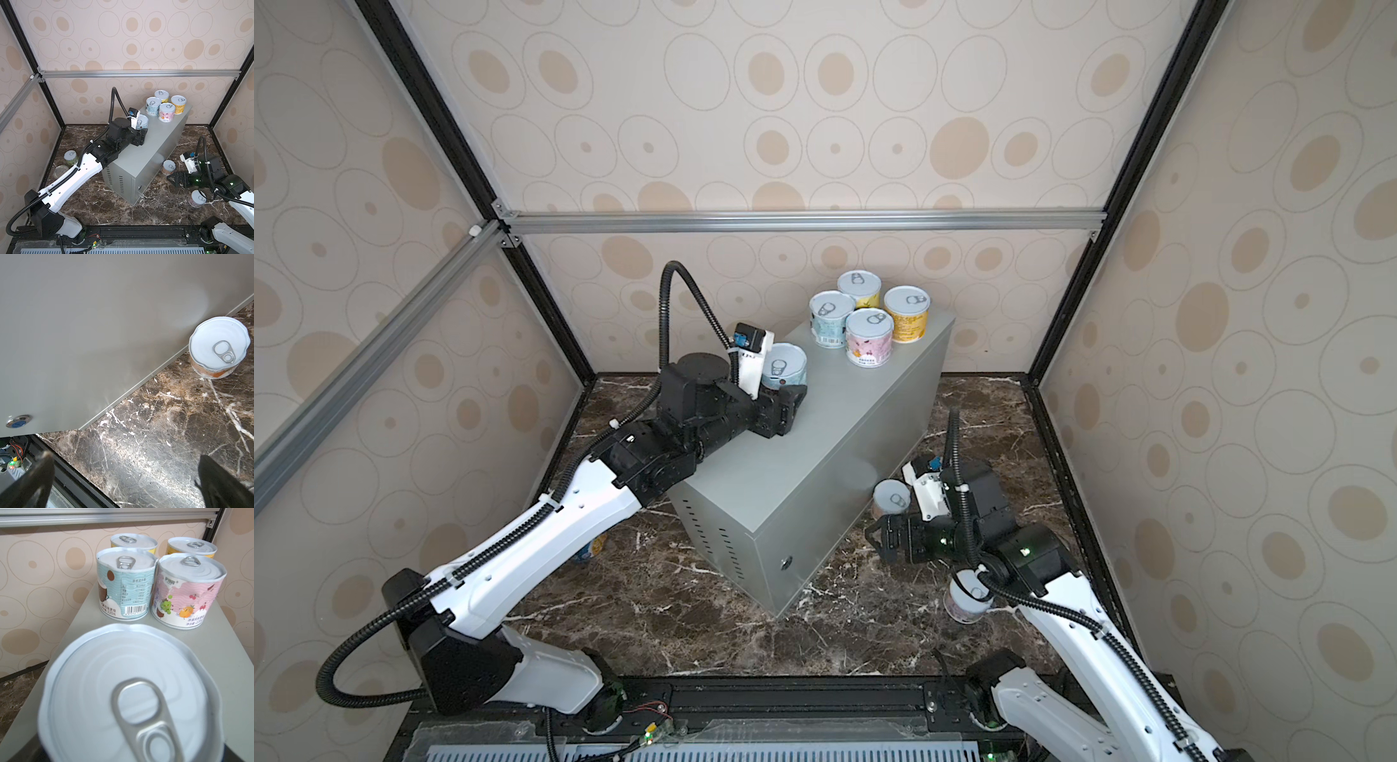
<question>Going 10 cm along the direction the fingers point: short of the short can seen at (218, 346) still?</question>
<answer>Yes</answer>
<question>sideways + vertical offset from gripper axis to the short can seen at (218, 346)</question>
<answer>Right by 13.4 cm; up by 3.1 cm</answer>
